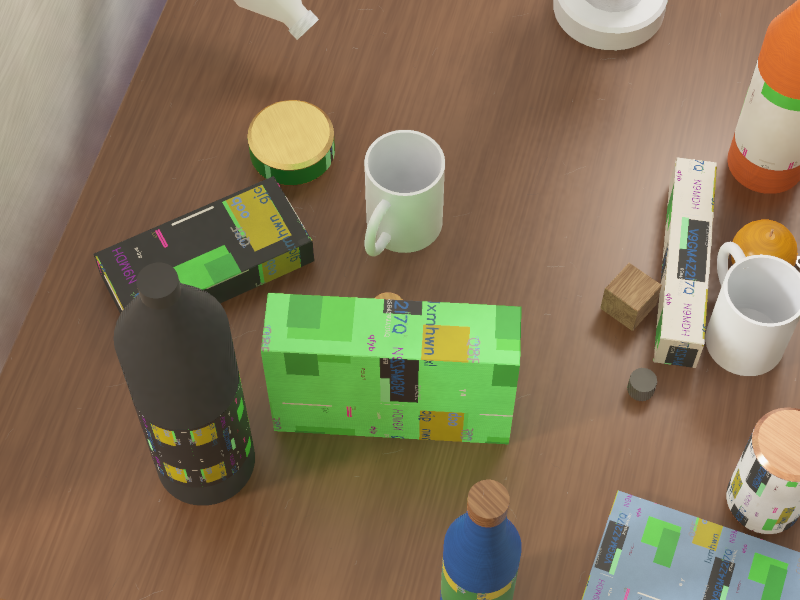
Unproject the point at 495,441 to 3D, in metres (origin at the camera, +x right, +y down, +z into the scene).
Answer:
(0.085, 0.126, 1.359)

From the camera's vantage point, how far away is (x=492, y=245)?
1469 millimetres

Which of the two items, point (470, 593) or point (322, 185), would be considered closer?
point (470, 593)

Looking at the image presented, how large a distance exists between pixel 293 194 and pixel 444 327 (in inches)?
12.39

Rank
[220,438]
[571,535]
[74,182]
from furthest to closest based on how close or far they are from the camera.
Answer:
[74,182], [571,535], [220,438]

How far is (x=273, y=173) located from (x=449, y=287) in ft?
0.682

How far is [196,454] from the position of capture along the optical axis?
124.2 cm

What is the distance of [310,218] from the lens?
1.485 m

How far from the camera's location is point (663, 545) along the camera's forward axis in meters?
1.300

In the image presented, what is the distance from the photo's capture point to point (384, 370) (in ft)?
4.114

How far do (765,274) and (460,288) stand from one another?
0.925 feet

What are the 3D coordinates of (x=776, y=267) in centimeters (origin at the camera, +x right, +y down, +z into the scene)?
(33.6, -2.9, 135.9)

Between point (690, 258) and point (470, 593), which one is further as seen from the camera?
point (690, 258)

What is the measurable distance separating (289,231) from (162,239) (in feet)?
0.391

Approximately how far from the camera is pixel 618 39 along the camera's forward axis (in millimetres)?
1570

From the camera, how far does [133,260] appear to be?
1417 millimetres

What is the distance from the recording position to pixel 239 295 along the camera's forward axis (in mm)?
1442
